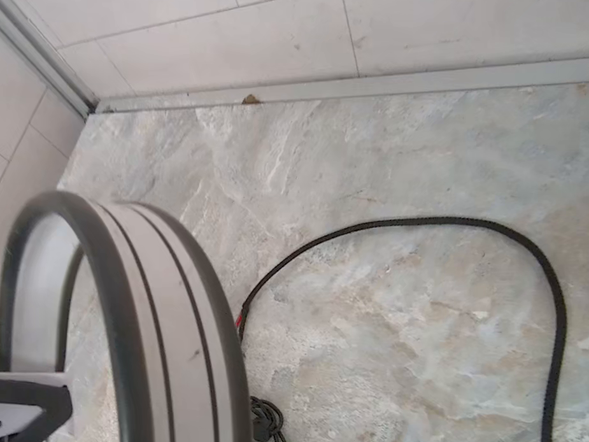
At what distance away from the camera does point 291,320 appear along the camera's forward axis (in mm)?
352

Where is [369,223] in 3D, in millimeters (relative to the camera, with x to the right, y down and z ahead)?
(54, 6, 369)

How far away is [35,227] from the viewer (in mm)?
152

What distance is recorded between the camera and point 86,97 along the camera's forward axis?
0.63 metres

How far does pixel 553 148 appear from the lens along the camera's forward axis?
1.185 feet

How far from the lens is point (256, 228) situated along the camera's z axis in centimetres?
40.8

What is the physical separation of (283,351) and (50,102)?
50.3 centimetres

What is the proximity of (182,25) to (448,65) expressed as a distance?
10.29 inches

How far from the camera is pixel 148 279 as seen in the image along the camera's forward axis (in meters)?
0.10

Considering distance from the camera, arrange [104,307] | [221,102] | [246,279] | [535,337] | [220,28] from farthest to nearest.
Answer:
[221,102]
[220,28]
[246,279]
[535,337]
[104,307]

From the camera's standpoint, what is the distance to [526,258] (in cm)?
32.6

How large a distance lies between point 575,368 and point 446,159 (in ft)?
0.53

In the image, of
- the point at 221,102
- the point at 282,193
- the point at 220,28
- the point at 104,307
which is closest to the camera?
the point at 104,307

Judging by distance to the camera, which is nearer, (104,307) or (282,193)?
(104,307)

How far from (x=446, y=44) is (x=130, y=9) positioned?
316mm

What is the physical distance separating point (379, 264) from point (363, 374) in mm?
81

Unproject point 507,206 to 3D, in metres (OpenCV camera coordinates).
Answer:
(0.140, -0.004, 0.349)

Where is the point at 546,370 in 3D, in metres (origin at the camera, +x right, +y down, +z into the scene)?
(0.146, 0.087, 0.289)

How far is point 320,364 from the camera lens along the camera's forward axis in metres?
0.33

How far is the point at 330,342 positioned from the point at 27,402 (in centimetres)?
22.1

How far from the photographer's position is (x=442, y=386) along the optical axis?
0.30m

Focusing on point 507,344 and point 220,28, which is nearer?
point 507,344

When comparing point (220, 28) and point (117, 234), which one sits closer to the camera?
point (117, 234)
